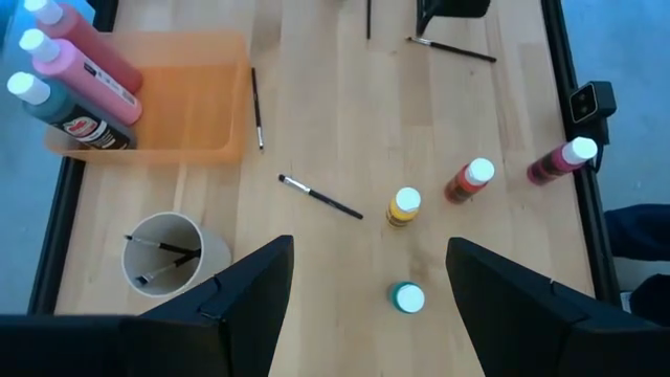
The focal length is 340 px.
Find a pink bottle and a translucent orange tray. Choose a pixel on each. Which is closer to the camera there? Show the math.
Pink bottle: pixel (61, 63), depth ≈ 38.6 cm
Translucent orange tray: pixel (194, 93), depth ≈ 52.9 cm
Depths: 38.6 < 52.9
Answer: pink bottle
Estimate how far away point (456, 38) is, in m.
0.54
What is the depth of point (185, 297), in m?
0.07
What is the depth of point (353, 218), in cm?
46.7
